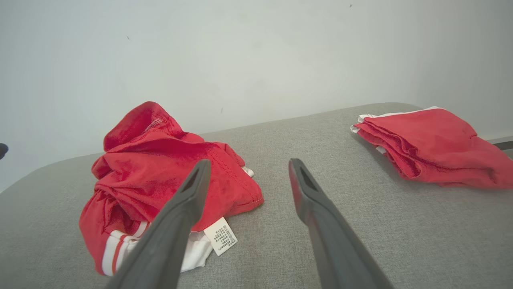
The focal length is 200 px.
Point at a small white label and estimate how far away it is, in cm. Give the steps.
Position in the image: (218, 232)
Opposite edges: (212, 224), (228, 248)
Span in pixels = sqrt((228 - 212)^2 + (248 - 224)^2) = 29 px
Real span: about 3.1 cm
Depth = focal length * real span / span in pixels = 200 * 3.1 / 29 = 21.4 cm
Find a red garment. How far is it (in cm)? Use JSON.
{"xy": [141, 171], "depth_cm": 19.6}
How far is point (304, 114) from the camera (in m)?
0.608
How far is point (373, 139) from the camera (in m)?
0.279
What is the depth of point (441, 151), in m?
0.222
